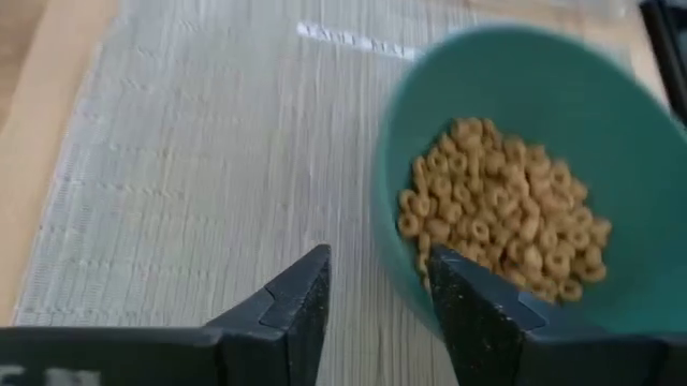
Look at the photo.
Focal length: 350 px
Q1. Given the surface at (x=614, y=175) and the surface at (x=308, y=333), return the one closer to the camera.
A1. The surface at (x=308, y=333) is the nearer one.

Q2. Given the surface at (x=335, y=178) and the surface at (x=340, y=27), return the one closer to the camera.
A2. The surface at (x=335, y=178) is the nearer one.

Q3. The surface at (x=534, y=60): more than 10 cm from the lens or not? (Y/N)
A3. Y

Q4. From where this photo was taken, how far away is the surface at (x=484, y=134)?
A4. It's roughly 18 cm from the lens.

